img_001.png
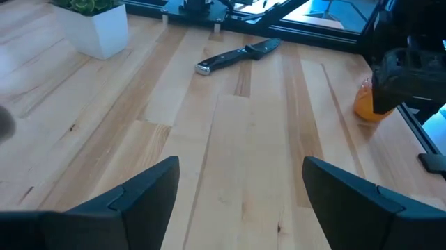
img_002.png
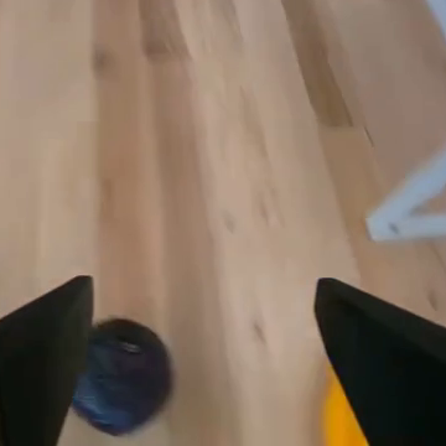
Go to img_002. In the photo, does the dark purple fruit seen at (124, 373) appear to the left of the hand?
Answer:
yes
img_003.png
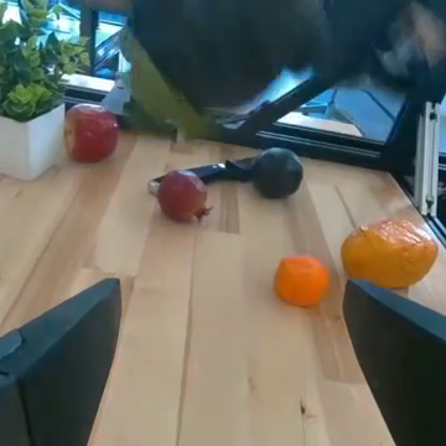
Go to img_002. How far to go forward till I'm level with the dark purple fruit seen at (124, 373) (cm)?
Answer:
6.1
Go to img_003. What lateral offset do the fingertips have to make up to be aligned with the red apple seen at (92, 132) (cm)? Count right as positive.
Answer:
-13.2
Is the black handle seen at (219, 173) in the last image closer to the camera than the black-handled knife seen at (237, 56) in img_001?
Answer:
no
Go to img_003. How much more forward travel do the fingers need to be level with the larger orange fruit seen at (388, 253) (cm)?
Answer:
21.0
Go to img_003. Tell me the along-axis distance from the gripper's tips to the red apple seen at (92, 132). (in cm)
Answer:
34.5
